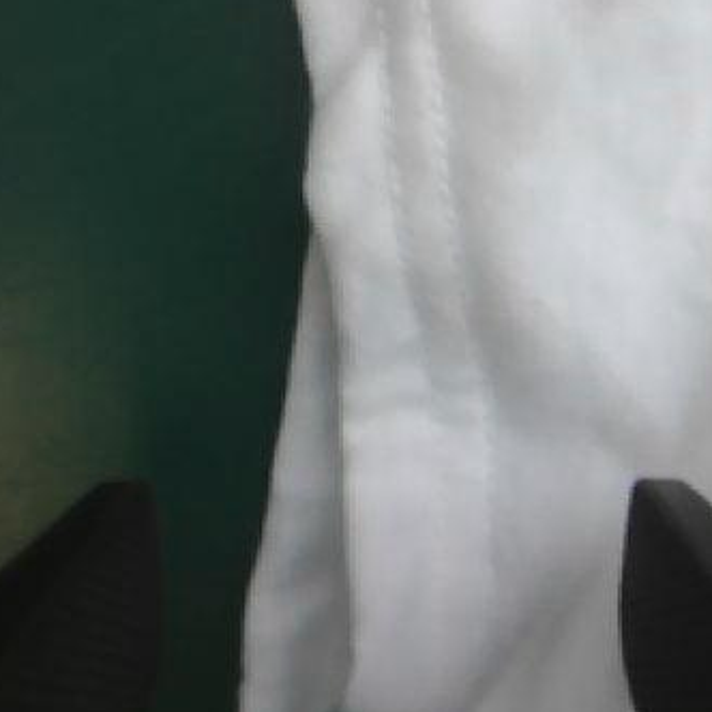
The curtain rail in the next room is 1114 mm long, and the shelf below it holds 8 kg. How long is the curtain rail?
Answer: 1114 mm
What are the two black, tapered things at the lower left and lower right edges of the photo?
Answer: The gripper's fingers
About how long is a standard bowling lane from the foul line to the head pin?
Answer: A standard bowling lane is about 60 feet, or 18.3 metres, from the foul line to the head pin.
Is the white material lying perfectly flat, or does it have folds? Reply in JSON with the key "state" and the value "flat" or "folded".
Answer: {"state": "folded"}
Shift the hand to face the spot at [432, 181]: how much over and up or down in millimetres?
Answer: 4 right and 39 up
In the direction the gripper is pointing, how far off is the spot at [432, 181] in millimetres? Number only.
Answer: 16
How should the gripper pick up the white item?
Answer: Pinch a folded edge gently and lift slowly so the fabric doesn't slip or snag.
